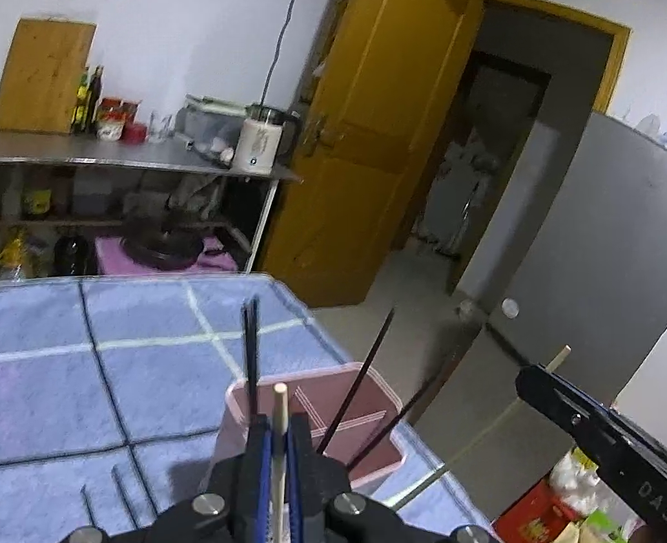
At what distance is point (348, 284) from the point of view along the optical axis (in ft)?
7.30

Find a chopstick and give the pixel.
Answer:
(278, 473)

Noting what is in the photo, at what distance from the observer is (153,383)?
0.41 m

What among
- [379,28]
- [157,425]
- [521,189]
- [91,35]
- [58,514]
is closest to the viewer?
[58,514]

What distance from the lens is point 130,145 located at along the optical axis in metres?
1.23

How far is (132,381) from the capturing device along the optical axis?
1.306ft

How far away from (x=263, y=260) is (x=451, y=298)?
194.8 cm

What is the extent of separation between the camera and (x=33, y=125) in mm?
1064

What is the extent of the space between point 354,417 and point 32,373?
0.36 m

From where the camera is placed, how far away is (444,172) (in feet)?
12.16

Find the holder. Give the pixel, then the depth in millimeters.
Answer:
(312, 393), 338 millimeters

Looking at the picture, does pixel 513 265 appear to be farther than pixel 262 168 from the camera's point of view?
Yes

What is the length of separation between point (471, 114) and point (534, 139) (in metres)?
1.00

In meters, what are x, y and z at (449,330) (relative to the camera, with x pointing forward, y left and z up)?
(2.619, -0.800, -0.379)

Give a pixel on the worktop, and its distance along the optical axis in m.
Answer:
(45, 536), 0.206 m

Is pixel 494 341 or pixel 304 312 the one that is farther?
pixel 494 341

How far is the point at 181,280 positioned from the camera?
0.60m

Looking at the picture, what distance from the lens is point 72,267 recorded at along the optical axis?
1342 millimetres

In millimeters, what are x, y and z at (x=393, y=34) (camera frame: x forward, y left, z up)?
(1477, -288, 1016)

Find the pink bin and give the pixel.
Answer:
[353, 416]

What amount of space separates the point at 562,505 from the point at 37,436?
1454mm
